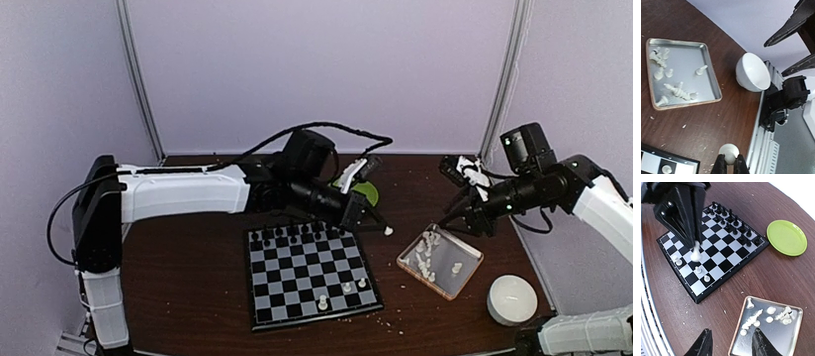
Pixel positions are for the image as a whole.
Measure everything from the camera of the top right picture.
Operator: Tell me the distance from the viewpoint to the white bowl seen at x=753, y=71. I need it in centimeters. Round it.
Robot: 44 cm.
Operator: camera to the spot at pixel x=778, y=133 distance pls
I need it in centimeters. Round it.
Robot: 46 cm.
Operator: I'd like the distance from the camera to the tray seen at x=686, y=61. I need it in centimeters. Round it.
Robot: 35 cm.
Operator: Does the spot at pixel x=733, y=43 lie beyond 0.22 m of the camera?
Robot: Yes.
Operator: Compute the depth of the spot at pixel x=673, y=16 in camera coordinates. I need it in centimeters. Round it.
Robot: 37 cm.
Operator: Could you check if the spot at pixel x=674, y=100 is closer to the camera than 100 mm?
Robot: No.
